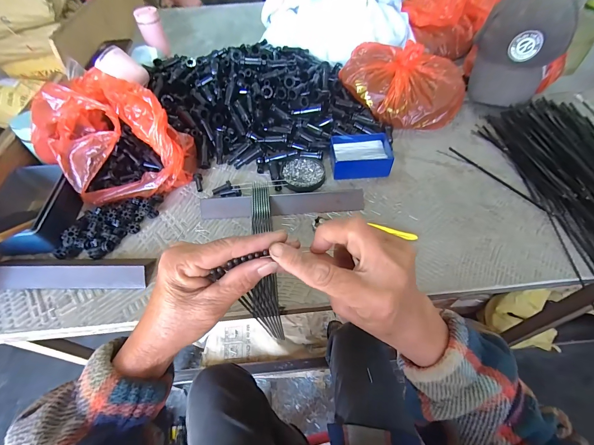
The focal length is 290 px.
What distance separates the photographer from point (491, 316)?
1.002 metres

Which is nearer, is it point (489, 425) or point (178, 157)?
point (489, 425)

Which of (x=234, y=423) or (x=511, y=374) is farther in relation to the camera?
(x=234, y=423)

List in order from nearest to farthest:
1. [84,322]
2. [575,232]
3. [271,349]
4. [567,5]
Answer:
[84,322]
[575,232]
[567,5]
[271,349]

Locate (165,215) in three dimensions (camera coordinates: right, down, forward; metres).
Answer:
(-0.235, -0.012, 0.511)

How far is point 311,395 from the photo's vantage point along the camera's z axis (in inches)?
40.03

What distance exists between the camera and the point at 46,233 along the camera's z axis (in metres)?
0.446

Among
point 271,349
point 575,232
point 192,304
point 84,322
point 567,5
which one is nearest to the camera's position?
point 192,304

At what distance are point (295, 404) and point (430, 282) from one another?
835mm

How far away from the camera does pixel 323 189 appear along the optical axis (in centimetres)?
54.5

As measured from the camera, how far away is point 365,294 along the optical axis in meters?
0.180

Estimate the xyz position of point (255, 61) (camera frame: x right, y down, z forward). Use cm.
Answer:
(-9.3, -36.1, 64.0)

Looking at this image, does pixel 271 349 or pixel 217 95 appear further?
pixel 271 349

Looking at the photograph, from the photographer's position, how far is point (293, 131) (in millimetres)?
591

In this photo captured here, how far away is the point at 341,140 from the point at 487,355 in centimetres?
42.9

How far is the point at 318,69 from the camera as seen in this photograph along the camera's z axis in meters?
0.674

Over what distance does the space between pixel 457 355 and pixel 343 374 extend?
0.344 meters

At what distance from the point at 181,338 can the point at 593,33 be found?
3.788 ft

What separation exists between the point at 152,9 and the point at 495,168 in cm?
100.8

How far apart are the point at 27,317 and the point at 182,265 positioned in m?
0.393

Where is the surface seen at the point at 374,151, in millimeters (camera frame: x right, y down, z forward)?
(155, -141, 567)

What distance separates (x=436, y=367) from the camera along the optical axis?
231 mm

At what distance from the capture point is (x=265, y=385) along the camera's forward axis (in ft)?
3.403
